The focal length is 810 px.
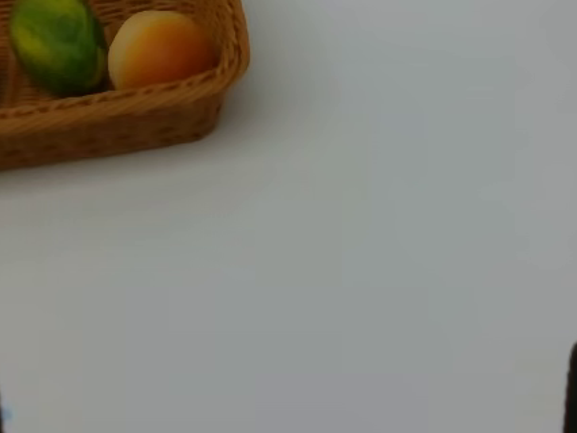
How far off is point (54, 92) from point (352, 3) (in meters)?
0.249

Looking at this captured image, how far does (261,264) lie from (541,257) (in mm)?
159

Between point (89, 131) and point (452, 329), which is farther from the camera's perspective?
point (89, 131)

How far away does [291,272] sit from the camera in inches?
18.80

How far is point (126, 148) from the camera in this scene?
21.50 inches

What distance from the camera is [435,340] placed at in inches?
17.33

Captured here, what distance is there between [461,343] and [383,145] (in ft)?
0.511

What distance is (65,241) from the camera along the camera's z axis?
507mm

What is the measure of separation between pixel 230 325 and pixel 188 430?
0.212 ft

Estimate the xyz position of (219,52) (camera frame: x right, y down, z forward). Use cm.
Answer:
(-4.7, -11.2, 54.9)

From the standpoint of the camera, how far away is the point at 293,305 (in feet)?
1.516

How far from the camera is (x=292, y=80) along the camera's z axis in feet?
1.949

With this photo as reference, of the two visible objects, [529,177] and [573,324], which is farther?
[529,177]

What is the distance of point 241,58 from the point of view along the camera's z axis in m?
0.505

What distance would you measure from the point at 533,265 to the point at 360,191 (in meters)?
0.112

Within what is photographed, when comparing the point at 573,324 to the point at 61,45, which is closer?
the point at 573,324

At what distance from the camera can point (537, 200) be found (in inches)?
19.66

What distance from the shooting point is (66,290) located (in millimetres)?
482

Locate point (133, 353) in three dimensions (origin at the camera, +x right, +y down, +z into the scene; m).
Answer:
(-0.086, 0.075, 0.450)

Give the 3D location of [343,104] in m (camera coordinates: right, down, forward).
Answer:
(0.039, -0.078, 0.572)

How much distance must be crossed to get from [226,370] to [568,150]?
0.258 metres
